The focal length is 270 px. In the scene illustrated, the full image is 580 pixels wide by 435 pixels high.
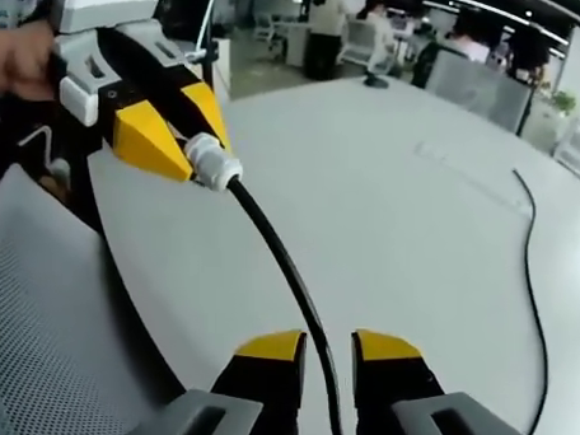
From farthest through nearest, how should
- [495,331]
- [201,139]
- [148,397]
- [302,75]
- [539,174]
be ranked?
[302,75] > [539,174] > [495,331] > [148,397] > [201,139]

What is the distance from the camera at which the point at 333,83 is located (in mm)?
862

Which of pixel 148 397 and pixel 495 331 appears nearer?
pixel 148 397

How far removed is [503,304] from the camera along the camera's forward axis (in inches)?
9.98

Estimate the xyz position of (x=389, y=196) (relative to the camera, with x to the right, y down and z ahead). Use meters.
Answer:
(0.157, -0.032, 0.403)

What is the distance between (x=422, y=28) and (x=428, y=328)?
175.75 inches

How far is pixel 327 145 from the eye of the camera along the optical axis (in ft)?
1.671

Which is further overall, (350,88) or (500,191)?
(350,88)

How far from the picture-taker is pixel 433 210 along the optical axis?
384 millimetres

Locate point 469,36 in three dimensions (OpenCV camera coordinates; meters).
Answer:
(1.958, -2.023, 1.989)

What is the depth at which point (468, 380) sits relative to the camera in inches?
7.54

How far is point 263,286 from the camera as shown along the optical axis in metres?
0.280

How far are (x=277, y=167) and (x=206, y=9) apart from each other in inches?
16.08

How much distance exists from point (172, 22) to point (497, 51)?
11.750 feet

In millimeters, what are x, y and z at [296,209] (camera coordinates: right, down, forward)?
(10, -11, 371)

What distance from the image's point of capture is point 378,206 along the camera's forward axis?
38.4cm

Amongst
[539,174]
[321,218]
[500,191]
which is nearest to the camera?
[321,218]

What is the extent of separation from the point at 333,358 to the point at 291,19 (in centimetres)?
533.5

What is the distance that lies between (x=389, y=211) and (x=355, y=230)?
0.072 m

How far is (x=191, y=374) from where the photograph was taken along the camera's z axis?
0.203 metres

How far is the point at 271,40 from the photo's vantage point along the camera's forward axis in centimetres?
404.5

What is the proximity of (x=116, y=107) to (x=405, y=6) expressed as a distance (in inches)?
173.80

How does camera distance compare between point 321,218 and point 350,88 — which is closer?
point 321,218
